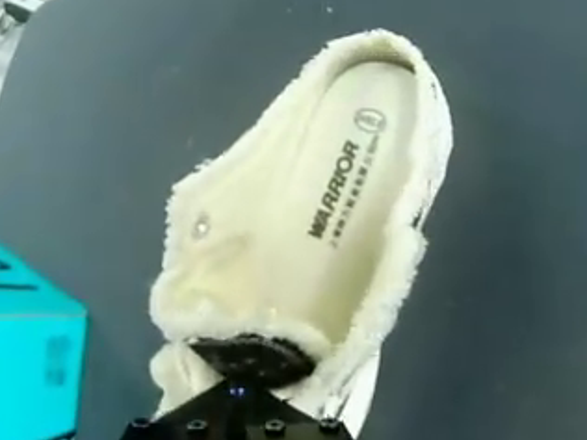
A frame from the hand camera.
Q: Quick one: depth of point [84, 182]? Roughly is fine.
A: Roughly 0.33 m from the viewpoint.
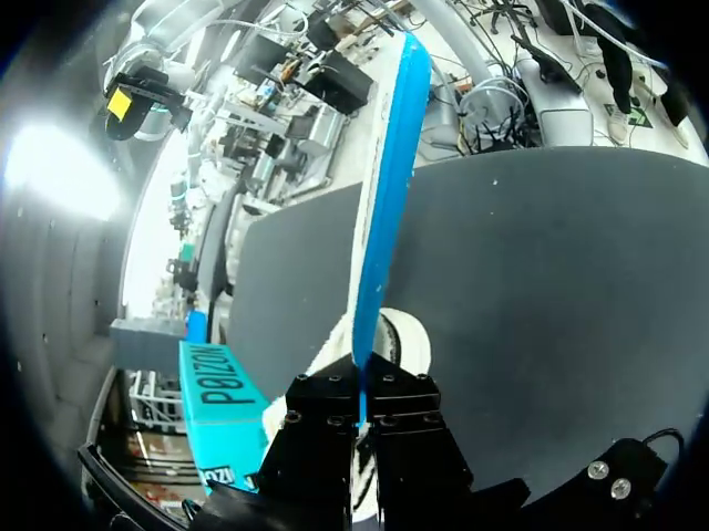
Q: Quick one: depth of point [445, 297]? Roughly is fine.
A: Roughly 0.18 m from the viewpoint.
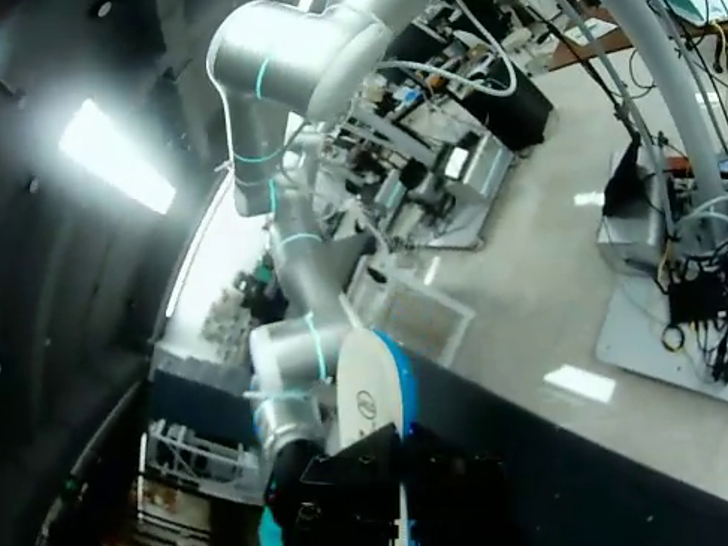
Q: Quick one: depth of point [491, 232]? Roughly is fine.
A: Roughly 1.83 m from the viewpoint.
